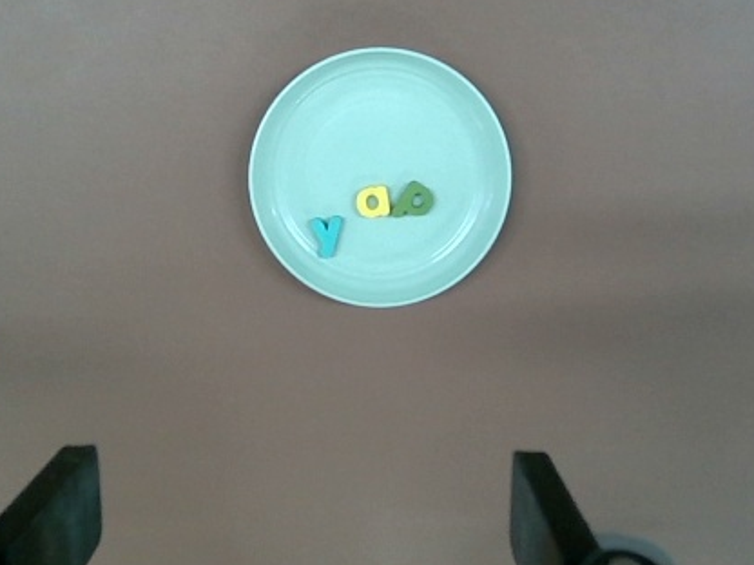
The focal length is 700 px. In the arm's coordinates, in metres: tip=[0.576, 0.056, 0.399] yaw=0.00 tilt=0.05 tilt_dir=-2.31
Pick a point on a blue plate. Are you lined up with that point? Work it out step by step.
Blue plate: at (386, 118)
Going straight down, the gripper lands at: (357, 208)
Gap right in the image ≈ 0.023 m
Gap up in the image ≈ 0.071 m
Image right, in the arm's axes = (cos(yaw), sin(yaw)) = (cos(0.00), sin(0.00)) = (1.000, 0.000)
Image up, in the arm's axes = (-sin(yaw), cos(yaw)) = (0.000, 1.000)
Move = gap right × image right + gap up × image up = 0.023 × (1.000, 0.000) + 0.071 × (0.000, 1.000) = (0.023, 0.071) m
Target = tip + move = (0.576, 0.056) + (0.023, 0.071) = (0.599, 0.127) m
Length of the move = √(0.023² + 0.071²) = 0.075 m
Lined up (within 0.02 m)? 0.075 ≥ 0.02, so no
